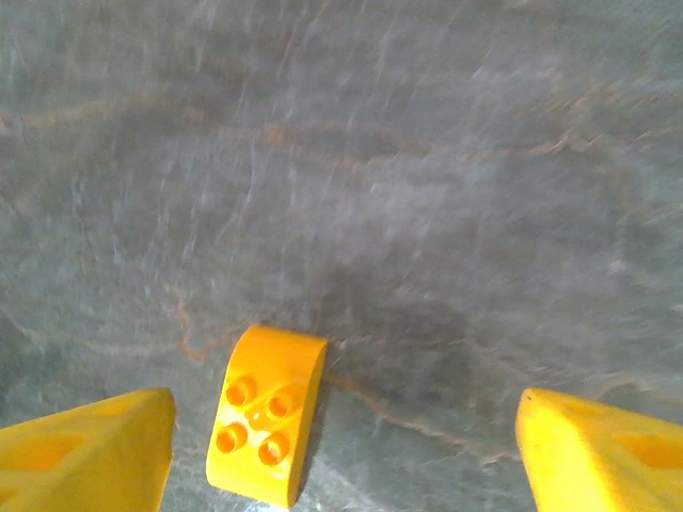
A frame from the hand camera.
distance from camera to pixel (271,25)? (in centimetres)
20
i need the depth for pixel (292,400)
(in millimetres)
146
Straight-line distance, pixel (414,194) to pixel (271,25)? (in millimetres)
111
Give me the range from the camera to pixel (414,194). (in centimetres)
17
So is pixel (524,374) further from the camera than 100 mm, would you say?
Yes.
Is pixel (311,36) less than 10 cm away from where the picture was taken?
No.
